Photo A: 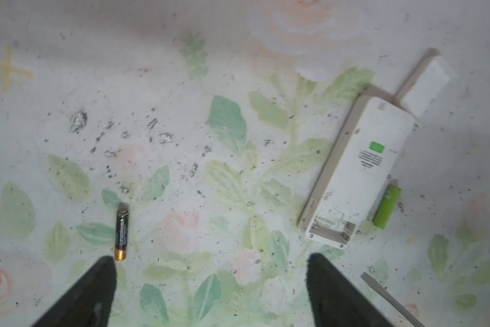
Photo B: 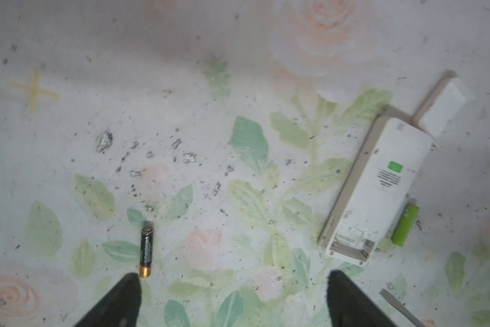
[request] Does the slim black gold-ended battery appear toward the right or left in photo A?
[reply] left
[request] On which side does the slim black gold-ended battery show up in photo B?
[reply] left
